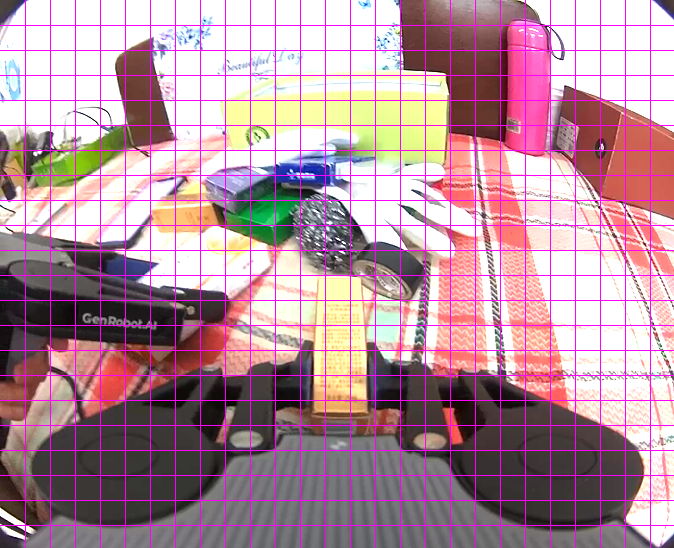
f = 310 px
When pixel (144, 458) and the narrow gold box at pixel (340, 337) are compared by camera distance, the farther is the narrow gold box at pixel (340, 337).
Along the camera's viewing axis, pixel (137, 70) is 48 cm out.
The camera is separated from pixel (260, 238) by 26 cm.
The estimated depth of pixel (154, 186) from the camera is 37 cm.
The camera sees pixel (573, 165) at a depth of 33 cm.
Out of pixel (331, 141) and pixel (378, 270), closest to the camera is pixel (378, 270).
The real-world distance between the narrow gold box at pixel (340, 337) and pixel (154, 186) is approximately 38 cm.
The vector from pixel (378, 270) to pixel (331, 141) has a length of 17 cm.
